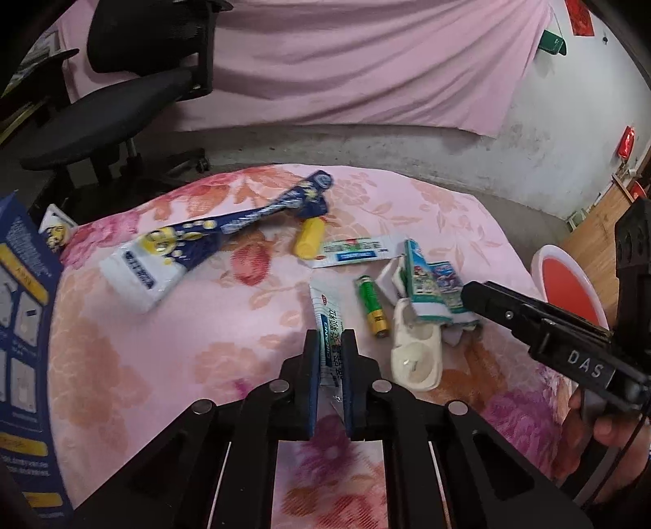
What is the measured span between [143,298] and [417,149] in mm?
1224

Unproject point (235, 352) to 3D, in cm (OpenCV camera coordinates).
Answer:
(-4.3, 3.6, 10.9)

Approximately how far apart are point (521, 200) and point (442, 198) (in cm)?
184.3

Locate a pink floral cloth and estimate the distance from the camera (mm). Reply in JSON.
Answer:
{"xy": [427, 211], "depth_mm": 224}

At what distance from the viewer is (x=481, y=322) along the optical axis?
16.1 cm

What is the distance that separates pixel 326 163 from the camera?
3.439 ft

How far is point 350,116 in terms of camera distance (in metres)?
0.80

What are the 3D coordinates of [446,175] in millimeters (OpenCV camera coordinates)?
(659, -544, 1183)

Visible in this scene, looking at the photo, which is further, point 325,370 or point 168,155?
point 168,155

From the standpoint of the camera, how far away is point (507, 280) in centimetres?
19.7

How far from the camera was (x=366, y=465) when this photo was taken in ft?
0.28

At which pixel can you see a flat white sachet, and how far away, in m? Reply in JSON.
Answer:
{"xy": [354, 252], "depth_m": 0.171}

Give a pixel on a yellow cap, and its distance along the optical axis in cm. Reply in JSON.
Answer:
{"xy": [310, 238], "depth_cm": 16.0}

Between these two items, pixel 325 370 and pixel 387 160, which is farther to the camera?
pixel 387 160

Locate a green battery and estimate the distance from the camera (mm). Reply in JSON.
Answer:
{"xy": [371, 305], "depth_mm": 144}

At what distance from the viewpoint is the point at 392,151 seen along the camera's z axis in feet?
3.39

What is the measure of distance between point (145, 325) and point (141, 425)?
51 millimetres

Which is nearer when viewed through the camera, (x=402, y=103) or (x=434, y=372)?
(x=434, y=372)

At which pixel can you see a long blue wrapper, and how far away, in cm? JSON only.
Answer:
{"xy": [212, 239], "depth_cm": 12.9}

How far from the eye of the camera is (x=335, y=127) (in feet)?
2.94

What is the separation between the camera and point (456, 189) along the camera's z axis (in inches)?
48.34

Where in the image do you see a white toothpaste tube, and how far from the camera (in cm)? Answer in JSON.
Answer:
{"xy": [330, 321], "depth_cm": 13.2}

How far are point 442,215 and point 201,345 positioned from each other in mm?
234
